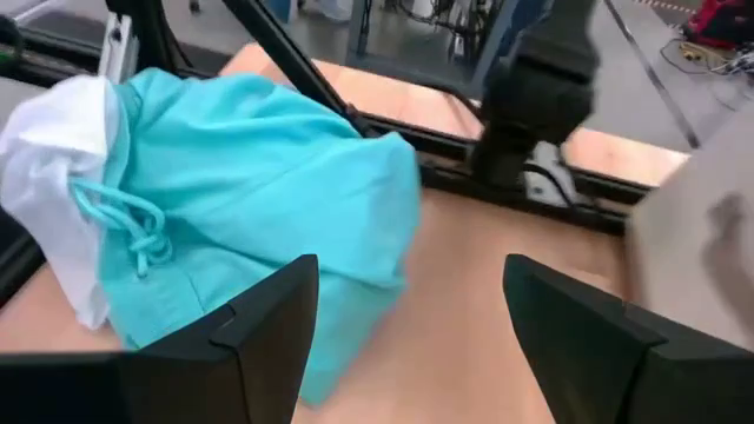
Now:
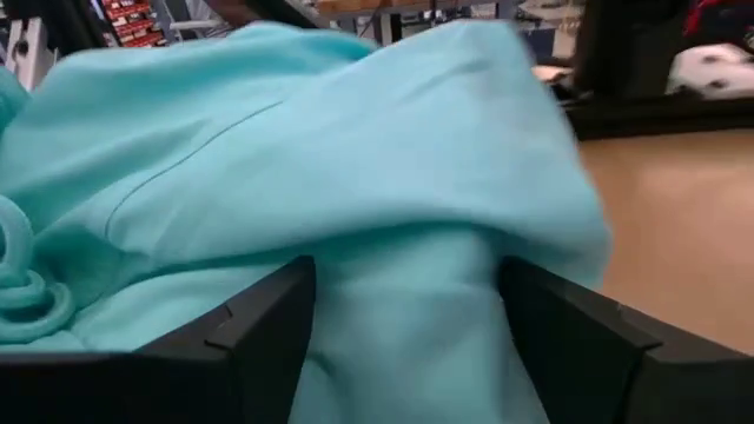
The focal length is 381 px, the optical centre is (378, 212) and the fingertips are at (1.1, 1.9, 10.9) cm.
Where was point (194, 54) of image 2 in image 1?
[243, 125]
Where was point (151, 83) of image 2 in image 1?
[218, 137]
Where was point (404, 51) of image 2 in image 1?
[353, 154]
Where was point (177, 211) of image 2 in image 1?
[231, 230]
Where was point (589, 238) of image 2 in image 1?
[392, 285]
